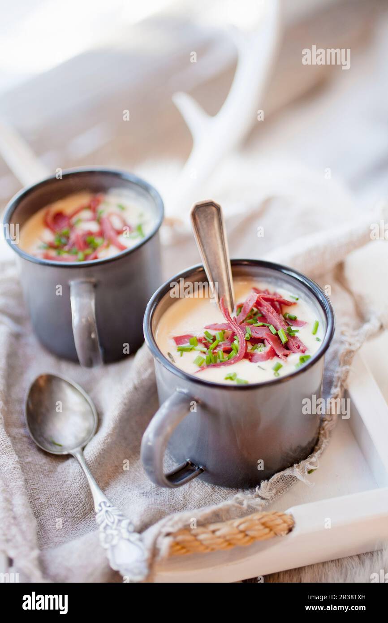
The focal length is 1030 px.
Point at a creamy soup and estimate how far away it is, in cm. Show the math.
Pixel: (241, 335)
Opposite edges: (156, 341), (323, 330)
Size in the image = √((323 - 156)² + (341 - 330)²) = 167 px
Actual size ≈ 7.8 cm
Depth = focal length · actual size / size in the image = 1030 · 7.8 / 167 = 48.1 cm
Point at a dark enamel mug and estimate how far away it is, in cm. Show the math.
Pixel: (233, 411)
Opposite edges: (178, 486), (298, 273)
Size in the image = √((298 - 178)² + (486 - 273)²) = 244 px
Actual size ≈ 10.9 cm
Depth = focal length · actual size / size in the image = 1030 · 10.9 / 244 = 46.0 cm
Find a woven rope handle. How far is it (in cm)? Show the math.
Pixel: (230, 533)
Opposite edges: (170, 546), (293, 521)
Size in the image = √((293 - 170)² + (546 - 521)²) = 126 px
Actual size ≈ 5.4 cm
Depth = focal length · actual size / size in the image = 1030 · 5.4 / 126 = 44.1 cm
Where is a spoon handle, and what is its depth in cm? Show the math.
Pixel: (117, 533)
Opposite edges: (76, 451), (140, 581)
Size in the image = √((140 - 76)² + (581 - 451)²) = 145 px
Actual size ≈ 6.3 cm
Depth = focal length · actual size / size in the image = 1030 · 6.3 / 145 = 44.8 cm
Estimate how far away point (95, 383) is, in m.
0.54
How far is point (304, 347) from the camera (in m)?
0.47
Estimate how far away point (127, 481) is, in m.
0.49
